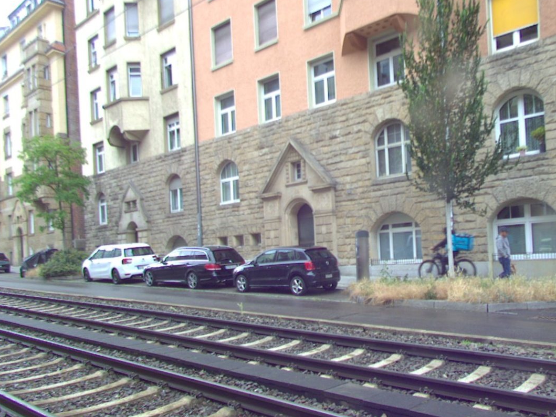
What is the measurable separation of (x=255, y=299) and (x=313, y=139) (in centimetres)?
792

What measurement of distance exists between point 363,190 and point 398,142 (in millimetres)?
2117

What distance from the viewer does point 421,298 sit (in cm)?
1226

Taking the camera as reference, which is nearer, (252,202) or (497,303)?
(497,303)

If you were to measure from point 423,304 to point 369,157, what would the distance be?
27.3ft

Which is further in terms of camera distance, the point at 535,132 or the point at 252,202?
the point at 252,202

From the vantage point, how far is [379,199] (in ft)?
61.7

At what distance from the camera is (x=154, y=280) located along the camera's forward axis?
20711 mm

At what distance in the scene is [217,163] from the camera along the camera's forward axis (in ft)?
84.6

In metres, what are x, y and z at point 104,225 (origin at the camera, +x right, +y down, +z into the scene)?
(-10.99, 1.13, 34.81)

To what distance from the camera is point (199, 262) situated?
61.7ft

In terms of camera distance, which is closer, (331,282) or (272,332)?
(272,332)

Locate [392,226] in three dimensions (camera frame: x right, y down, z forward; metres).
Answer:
(4.27, 0.62, 19.09)

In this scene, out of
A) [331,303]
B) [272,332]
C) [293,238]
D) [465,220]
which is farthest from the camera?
[293,238]

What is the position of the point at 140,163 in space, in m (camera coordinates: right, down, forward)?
(-7.74, -2.46, 31.07)

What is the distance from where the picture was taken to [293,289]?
15.6m

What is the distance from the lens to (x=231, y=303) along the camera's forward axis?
1475 cm

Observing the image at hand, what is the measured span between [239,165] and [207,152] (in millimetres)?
2604

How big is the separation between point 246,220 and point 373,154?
7.40 meters

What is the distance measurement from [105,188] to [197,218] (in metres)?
10.2

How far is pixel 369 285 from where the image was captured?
45.0ft

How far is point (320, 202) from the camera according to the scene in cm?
2065

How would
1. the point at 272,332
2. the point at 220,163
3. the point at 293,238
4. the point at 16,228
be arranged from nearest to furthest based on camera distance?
1. the point at 272,332
2. the point at 293,238
3. the point at 220,163
4. the point at 16,228
